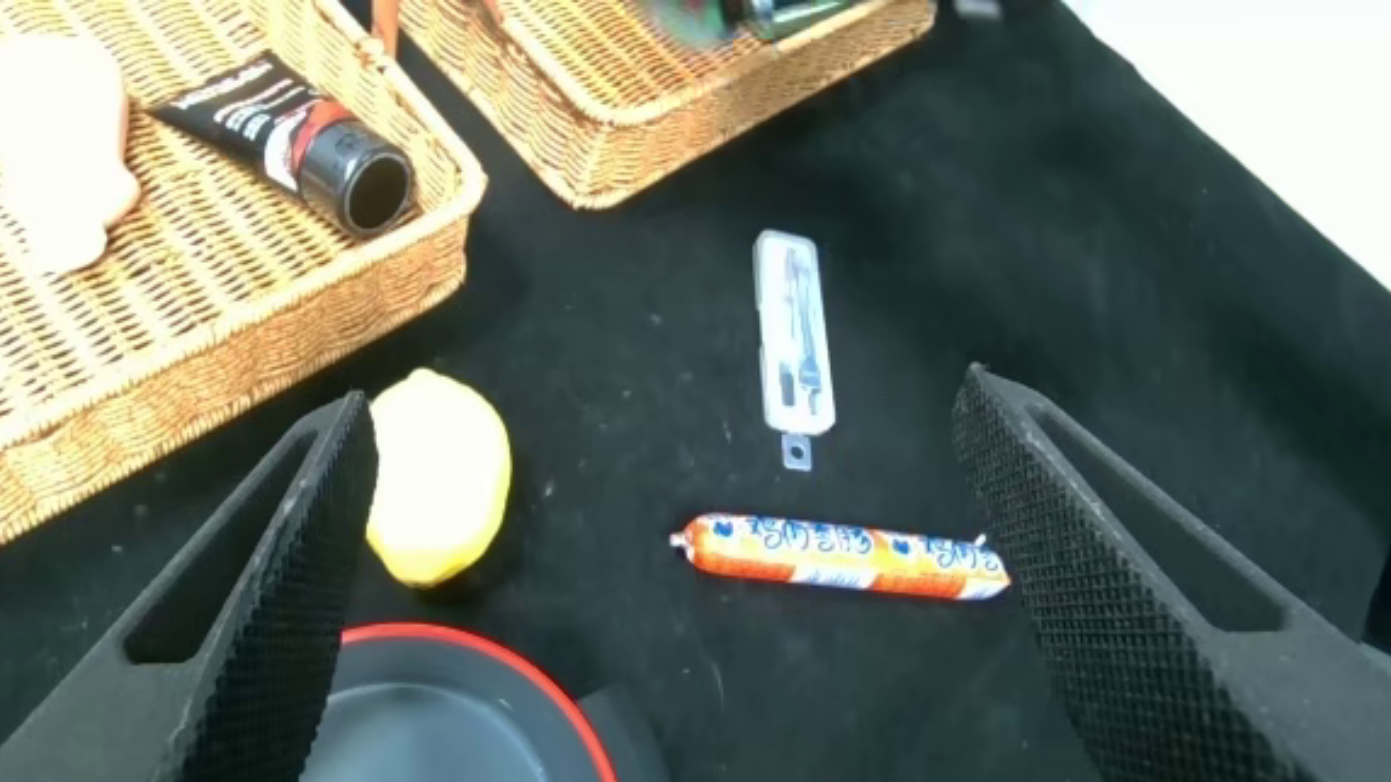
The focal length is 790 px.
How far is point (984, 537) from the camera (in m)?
0.416
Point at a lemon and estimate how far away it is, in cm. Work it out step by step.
Pixel: (440, 494)
Edge pixels: (435, 584), (444, 378)
Size in the image = √((444 - 435)² + (584 - 378)²) = 206 px
Physical size ≈ 8.1 cm
Distance from the camera = focal length × physical size / size in the image = 790 × 8.1 / 206 = 31.1 cm
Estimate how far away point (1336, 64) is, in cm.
58.9
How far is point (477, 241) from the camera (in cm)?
41.8
